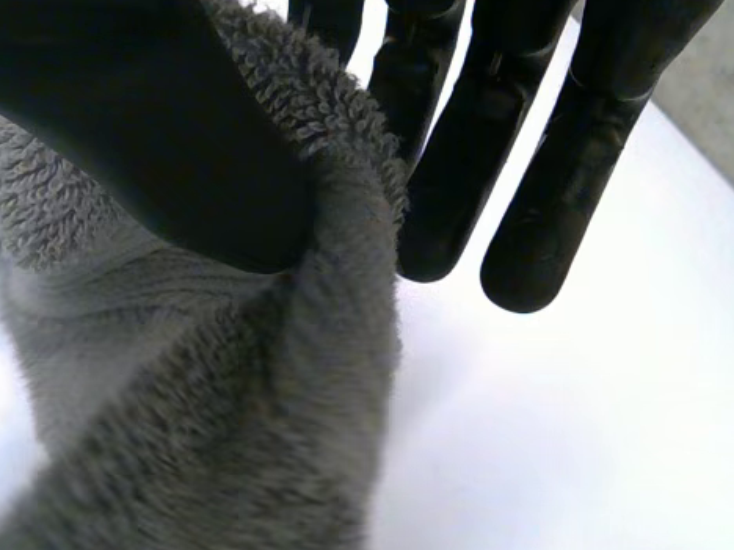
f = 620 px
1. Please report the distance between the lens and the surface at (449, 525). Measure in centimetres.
about 25.5 centimetres
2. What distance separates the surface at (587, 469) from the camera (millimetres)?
about 309 millimetres
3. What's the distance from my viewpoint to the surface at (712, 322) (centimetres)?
about 45.4 centimetres
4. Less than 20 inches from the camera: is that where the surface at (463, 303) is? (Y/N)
Y
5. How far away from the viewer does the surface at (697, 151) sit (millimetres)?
about 644 millimetres
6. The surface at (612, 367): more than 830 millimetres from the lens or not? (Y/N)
N
